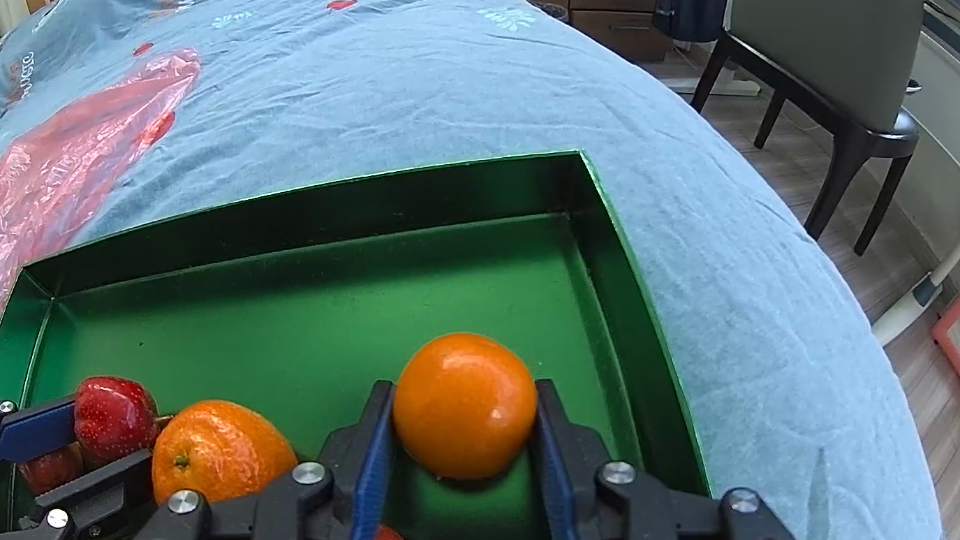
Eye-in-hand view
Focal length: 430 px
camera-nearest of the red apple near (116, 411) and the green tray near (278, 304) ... The red apple
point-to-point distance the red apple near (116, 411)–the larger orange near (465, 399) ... 11.6 cm
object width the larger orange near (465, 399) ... 3.6 cm
